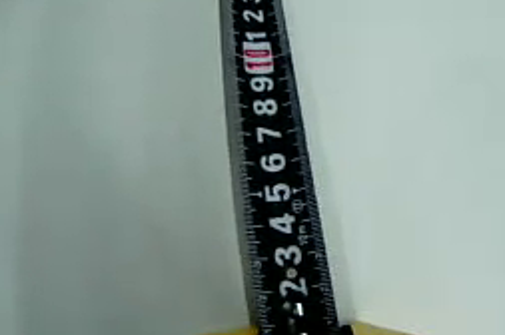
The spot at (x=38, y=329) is 0.00 m above the table.
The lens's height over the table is 0.14 m.
